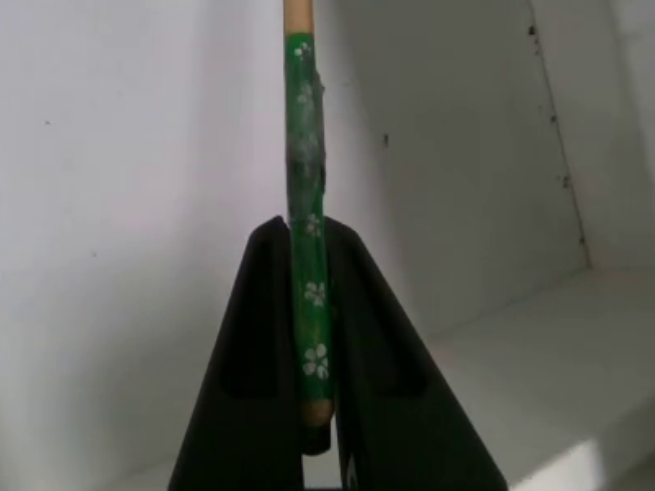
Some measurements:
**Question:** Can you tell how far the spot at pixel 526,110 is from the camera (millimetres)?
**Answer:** 330 millimetres

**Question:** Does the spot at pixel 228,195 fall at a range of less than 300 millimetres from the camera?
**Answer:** yes

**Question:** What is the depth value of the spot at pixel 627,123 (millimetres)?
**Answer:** 356 millimetres

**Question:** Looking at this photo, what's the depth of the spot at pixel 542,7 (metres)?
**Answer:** 0.337 metres

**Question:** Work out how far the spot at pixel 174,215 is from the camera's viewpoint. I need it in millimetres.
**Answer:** 242 millimetres

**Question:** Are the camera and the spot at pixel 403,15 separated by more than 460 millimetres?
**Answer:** no

